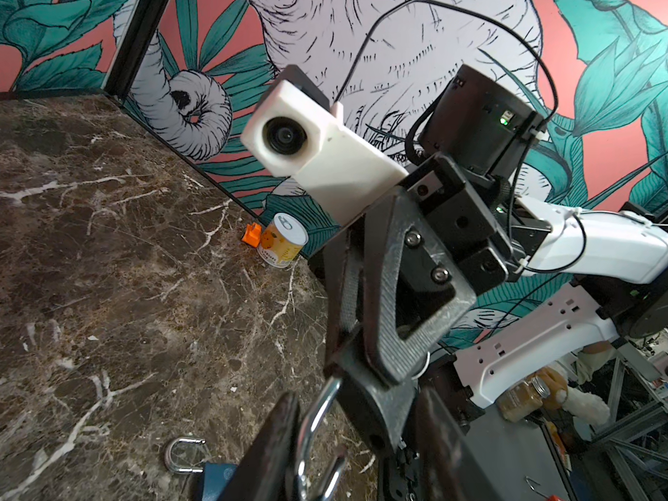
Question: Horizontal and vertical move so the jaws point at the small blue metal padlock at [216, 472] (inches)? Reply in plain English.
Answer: For a straight-on approach to the small blue metal padlock at [216, 472], shift the end effector 5.2 in to the left and 10.2 in down.

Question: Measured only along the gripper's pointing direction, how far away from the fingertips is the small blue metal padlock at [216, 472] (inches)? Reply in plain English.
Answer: Along the gripper's pointing direction, the small blue metal padlock at [216, 472] lies ahead of the fingertips by 4.8 in.

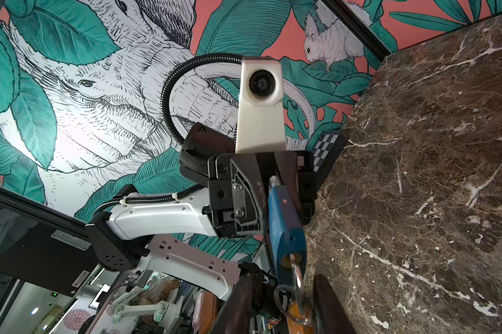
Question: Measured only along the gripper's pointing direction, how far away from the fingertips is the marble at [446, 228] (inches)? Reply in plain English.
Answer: Along the gripper's pointing direction, the marble at [446, 228] lies ahead of the fingertips by 6.8 in.

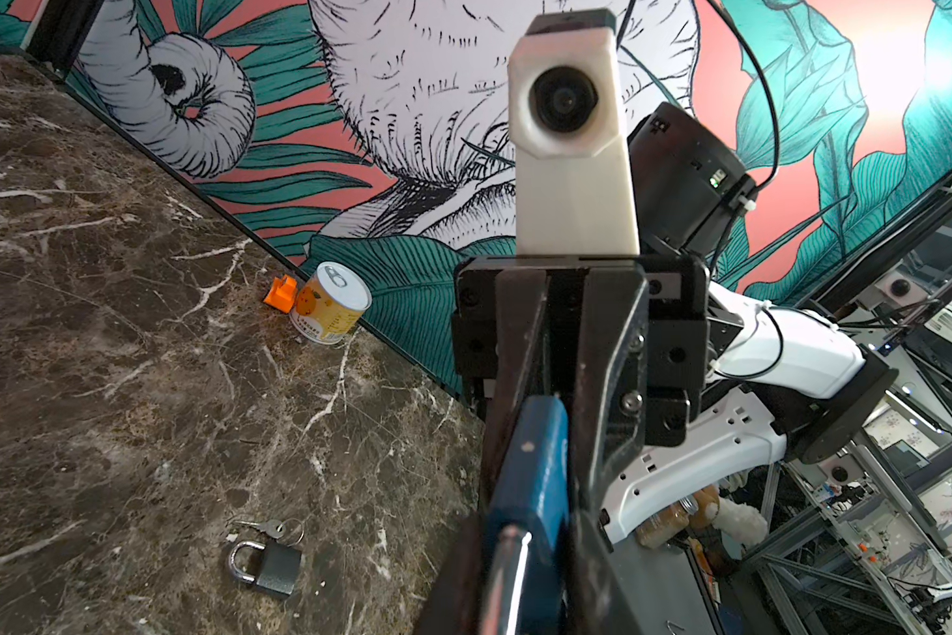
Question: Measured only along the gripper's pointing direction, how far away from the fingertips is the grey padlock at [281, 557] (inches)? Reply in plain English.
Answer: Along the gripper's pointing direction, the grey padlock at [281, 557] lies ahead of the fingertips by 6.1 in.

